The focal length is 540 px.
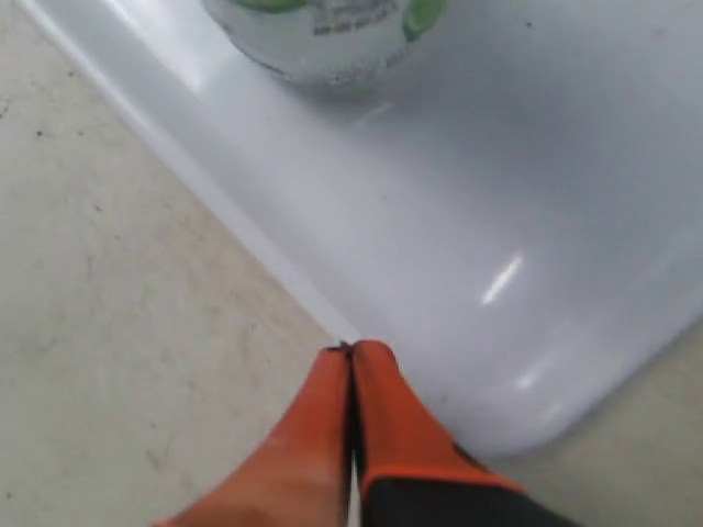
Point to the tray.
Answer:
[527,166]

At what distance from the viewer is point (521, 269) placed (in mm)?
162

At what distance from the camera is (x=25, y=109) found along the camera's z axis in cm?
17.1

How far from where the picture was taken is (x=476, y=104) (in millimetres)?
161

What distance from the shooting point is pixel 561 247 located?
0.529 feet

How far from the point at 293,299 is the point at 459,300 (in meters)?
0.051

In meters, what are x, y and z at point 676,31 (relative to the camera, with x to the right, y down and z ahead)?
(0.093, -0.060, 0.156)

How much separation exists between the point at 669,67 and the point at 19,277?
207 millimetres

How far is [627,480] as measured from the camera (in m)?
0.166

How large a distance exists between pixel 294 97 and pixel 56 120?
0.076 m

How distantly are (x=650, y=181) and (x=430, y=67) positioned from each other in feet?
0.237

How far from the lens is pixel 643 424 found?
165 millimetres

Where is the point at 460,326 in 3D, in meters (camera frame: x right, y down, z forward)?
(0.033, 0.025, 0.164)

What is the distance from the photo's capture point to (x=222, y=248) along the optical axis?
0.554 feet

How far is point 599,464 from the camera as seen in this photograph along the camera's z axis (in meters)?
0.166
